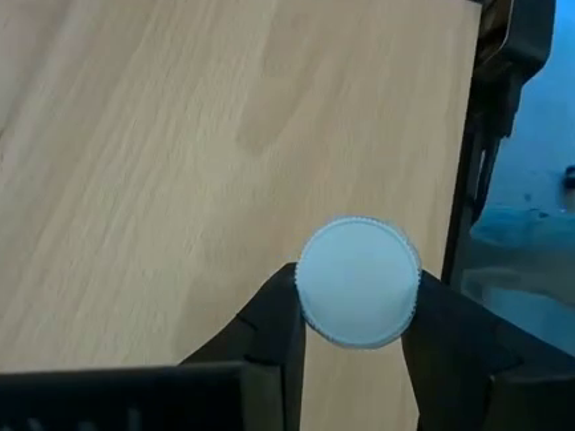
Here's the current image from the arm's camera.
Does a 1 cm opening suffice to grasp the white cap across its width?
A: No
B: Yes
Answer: A
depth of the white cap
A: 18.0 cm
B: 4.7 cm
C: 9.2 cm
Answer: C
